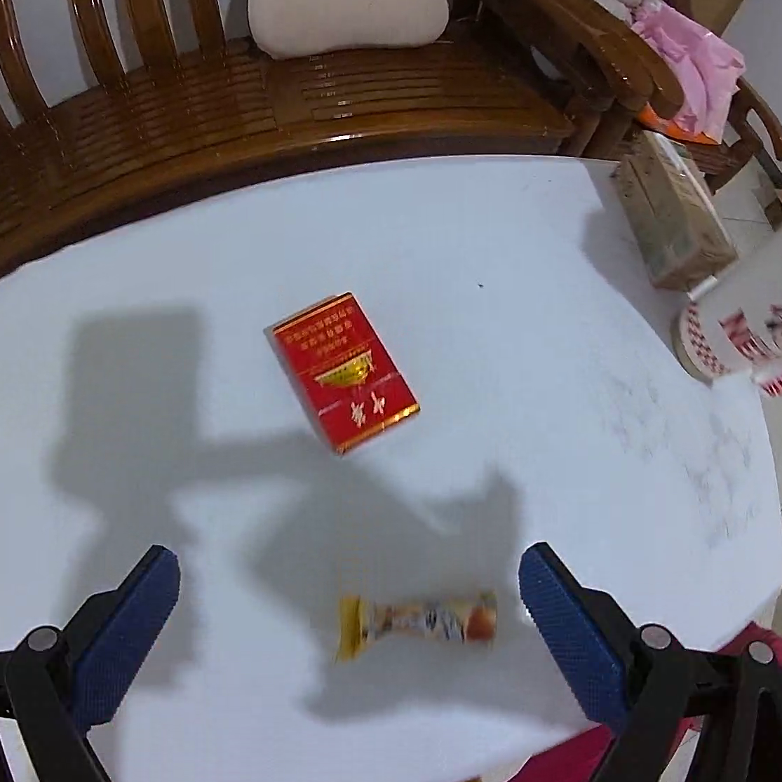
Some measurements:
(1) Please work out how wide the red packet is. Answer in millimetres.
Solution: Just about 57 mm.
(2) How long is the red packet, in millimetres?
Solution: I'd say 88 mm.
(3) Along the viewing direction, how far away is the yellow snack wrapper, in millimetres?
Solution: 218 mm.
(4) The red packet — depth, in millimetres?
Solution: The depth is 252 mm.
